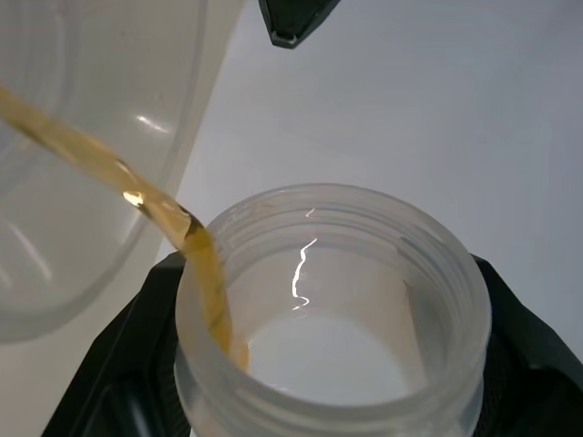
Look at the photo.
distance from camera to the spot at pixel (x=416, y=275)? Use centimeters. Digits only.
7.8
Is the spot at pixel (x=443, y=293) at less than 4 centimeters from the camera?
nope
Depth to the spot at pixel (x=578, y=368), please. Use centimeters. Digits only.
6.3
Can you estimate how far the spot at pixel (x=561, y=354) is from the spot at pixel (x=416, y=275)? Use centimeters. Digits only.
2.8
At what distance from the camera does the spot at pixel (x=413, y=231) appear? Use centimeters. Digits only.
7.7
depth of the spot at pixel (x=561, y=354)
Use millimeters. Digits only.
64
